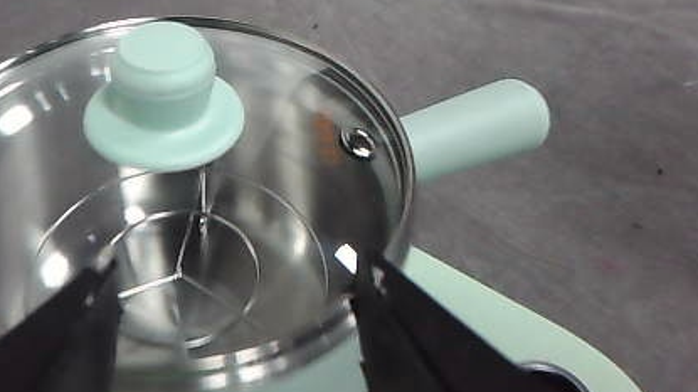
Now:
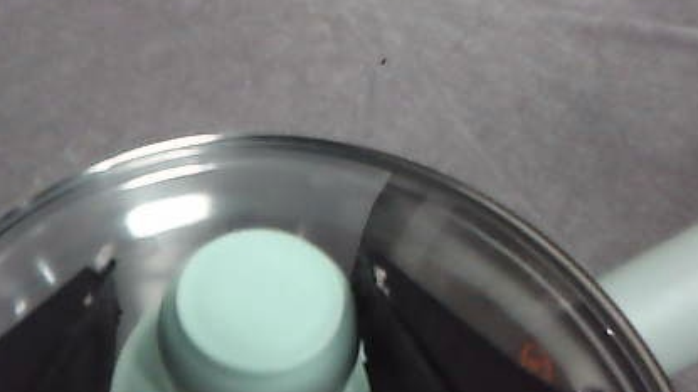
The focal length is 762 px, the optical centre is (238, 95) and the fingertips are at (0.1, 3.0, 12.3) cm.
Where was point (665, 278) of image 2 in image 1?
[454, 113]
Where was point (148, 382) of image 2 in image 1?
[107, 108]
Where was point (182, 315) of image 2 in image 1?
[121, 53]
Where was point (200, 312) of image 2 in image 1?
[131, 51]
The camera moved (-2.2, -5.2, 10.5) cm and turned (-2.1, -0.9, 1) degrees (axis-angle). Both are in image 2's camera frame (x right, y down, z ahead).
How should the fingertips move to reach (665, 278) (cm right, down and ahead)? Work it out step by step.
Same point in image 1: (454, 113)
Lens distortion: small
With the camera's turn undone = (454, 113) rotated by (2.1, 0.9, -1) degrees = (467, 81)
Shift in x = 467 - 665 = -198 px
Pixels from centre = 467 - 238 = 229 px
Depth = (focal length · move right - pixels from centre · move ahead) / shift = (762 · (-2.2) - 229 · 10.5) / (-198) = (-1676.4 - 2404.5) / (-198) = -4080.9 / (-198) = 20.6 cm
Right of the camera ≈ 11.4 cm
Down from the camera ≈ 4.9 cm
From the fingertips = (right, down, depth) - fingertips = (11.4, 4.9, 20.6) - (0.1, 3.0, 12.3) = (11.3, 1.9, 8.3) cm
Between the fingers? no
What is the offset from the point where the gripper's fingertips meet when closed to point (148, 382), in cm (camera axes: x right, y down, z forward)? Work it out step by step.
Same point in image 1: (107, 108)
Lens distortion: small
With the camera's turn undone = (107, 108) rotated by (2.1, 0.9, -1) degrees = (119, 82)
Shift in y = 82 - 382 = -300 px
Pixels from centre = 82 - 95 = -13 px
Depth = (focal length · move down - pixels from centre · move ahead) / shift = (762 · (-5.2) - (-13) · 10.5) / (-300) = (-3962.4 - (-136.5)) / (-300) = -3825.9 / (-300) = 12.8 cm
Right of the camera = (x - centre x) · depth / focal length = (148 - 238) · 12.8 / 762 = -1.5 cm
Down from the camera = (y - centre y) · depth / focal length = (382 - 95) · 12.8 / 762 = 4.8 cm
From the fingertips = (right, down, depth) - fingertips = (-1.5, 4.8, 12.8) - (0.1, 3.0, 12.3) = (-1.6, 1.8, 0.5) cm
Between the fingers? no
